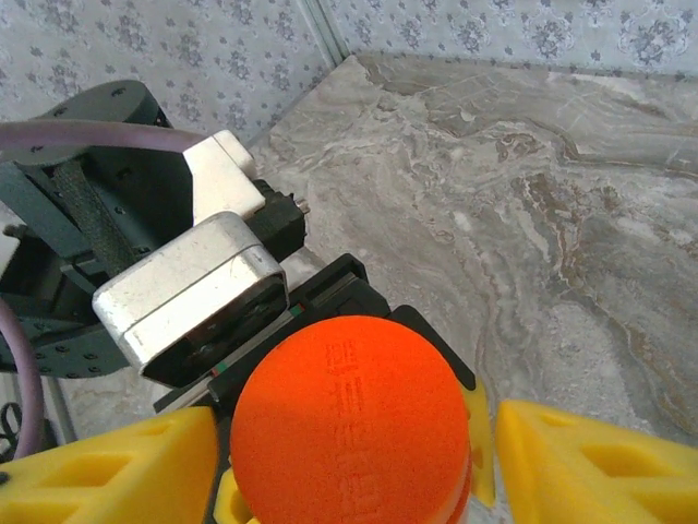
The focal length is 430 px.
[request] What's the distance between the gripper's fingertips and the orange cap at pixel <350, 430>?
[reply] The orange cap at pixel <350, 430> sits 0.5 in from the gripper's fingertips.
